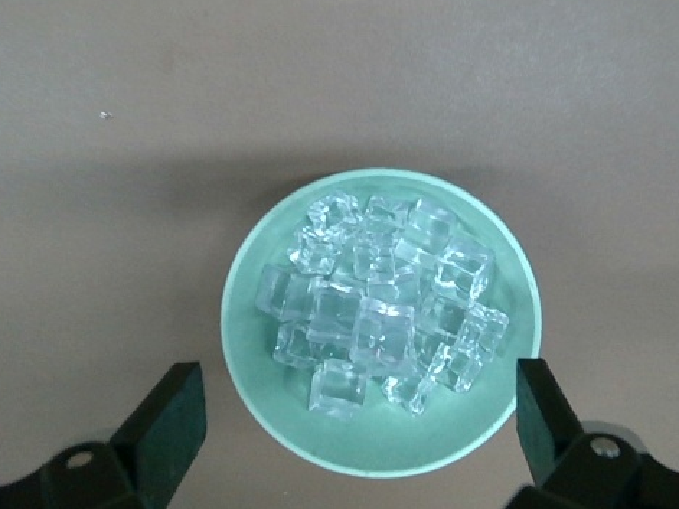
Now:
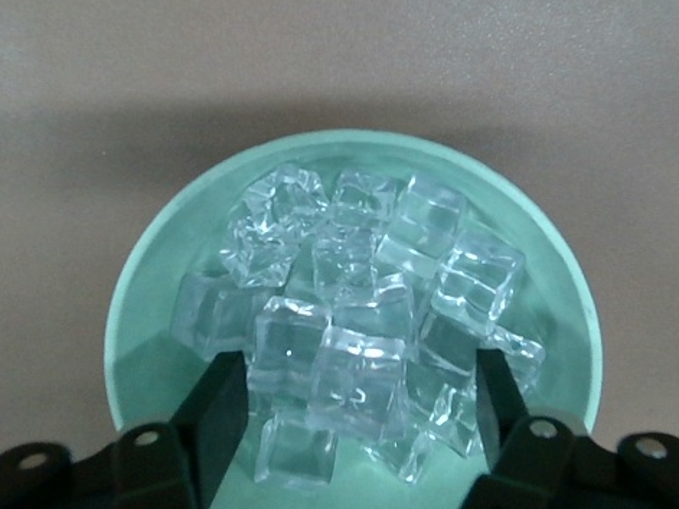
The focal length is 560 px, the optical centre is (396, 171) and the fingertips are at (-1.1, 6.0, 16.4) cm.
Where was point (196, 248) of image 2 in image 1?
[273, 247]
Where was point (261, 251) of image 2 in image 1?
[318, 249]
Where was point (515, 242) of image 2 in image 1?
[488, 245]
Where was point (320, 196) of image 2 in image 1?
[358, 212]
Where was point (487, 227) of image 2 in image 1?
[470, 234]
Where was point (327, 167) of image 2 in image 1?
[362, 193]
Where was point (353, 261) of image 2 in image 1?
[380, 255]
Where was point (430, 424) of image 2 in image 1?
[430, 371]
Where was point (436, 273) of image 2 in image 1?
[435, 265]
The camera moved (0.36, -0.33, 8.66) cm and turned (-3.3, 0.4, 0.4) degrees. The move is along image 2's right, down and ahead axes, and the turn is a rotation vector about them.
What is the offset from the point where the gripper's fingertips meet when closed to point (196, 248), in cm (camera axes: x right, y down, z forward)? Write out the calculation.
Same point in image 1: (273, 247)
Lens distortion: small
Without the rotation = (273, 247) rotated by (3.3, -0.4, -0.4) degrees = (270, 215)
Parallax in x = 270 - 196 = 74 px
Pixels from centre = 270 - 396 = -126 px
Depth = (focal length * move right - pixels from centre * move ahead) / parallax = (560 * 0.36 - (-126) * 8.66) / 74 = (201.6 - (-1091.16)) / 74 = 1292.76 / 74 = 17.5 cm
Right of the camera = (x - centre x) * depth / focal length = (196 - 396) * 17.5 / 560 = -6.2 cm
Down from the camera = (y - centre y) * depth / focal length = (248 - 171) * 17.5 / 560 = 2.4 cm
Offset = (right, down, depth) - fingertips = (-6.2, 2.4, 17.5) - (-1.1, 6.0, 16.4) = (-5.1, -3.6, 1.1) cm
Would the fingertips close on that exact spot? no
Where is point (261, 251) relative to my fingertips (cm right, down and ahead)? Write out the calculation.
Same point in image 1: (318, 249)
Lens distortion: small
Without the rotation = (318, 249) rotated by (3.3, -0.4, -0.4) degrees = (315, 217)
Parallax in x = 315 - 261 = 54 px
Pixels from centre = 315 - 396 = -81 px
Depth = (focal length * move right - pixels from centre * move ahead) / parallax = (560 * 0.36 - (-81) * 8.66) / 54 = (201.6 - (-701.46)) / 54 = 903.06 / 54 = 16.7 cm
Right of the camera = (x - centre x) * depth / focal length = (261 - 396) * 16.7 / 560 = -4.0 cm
Down from the camera = (y - centre y) * depth / focal length = (251 - 171) * 16.7 / 560 = 2.4 cm
Offset = (right, down, depth) - fingertips = (-4.0, 2.4, 16.7) - (-1.1, 6.0, 16.4) = (-2.9, -3.6, 0.3) cm
Would the fingertips close on that exact spot? no
